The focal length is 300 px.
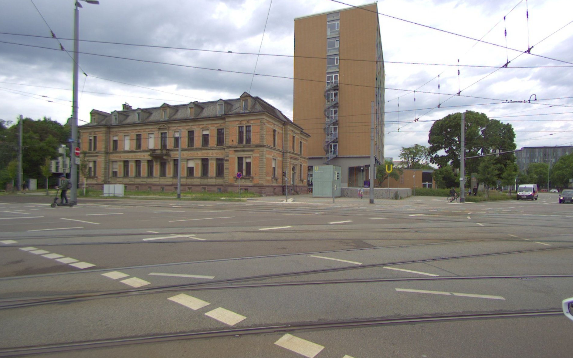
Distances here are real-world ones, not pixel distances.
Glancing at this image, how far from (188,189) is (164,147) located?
375 inches

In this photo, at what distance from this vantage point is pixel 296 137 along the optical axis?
167ft

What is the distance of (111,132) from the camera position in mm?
50893

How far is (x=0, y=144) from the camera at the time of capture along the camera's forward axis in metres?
54.3

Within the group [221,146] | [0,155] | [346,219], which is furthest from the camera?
[0,155]

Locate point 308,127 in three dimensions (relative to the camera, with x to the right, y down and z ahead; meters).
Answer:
(4.78, -11.05, 66.45)

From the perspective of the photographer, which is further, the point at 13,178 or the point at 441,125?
the point at 441,125

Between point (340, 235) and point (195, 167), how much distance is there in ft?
127

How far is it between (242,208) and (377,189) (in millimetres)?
27367

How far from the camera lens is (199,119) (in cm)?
4430

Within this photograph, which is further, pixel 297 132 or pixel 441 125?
pixel 441 125

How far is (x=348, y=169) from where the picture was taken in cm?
6769

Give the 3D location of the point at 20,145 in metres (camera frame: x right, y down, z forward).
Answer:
(-46.10, -5.65, 51.97)

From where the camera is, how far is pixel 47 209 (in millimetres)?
14089

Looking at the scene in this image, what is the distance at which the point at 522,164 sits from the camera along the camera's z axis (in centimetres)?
6743

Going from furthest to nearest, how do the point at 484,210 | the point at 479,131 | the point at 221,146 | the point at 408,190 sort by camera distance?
1. the point at 479,131
2. the point at 408,190
3. the point at 221,146
4. the point at 484,210

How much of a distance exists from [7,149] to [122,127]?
24.0 m

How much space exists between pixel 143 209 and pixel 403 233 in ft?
40.4

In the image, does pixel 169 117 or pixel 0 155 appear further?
pixel 0 155

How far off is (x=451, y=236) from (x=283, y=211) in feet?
27.6

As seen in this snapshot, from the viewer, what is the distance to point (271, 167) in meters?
44.1

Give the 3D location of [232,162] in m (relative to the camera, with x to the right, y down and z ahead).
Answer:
(-7.44, -2.21, 41.32)

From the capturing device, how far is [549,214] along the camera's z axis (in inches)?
641
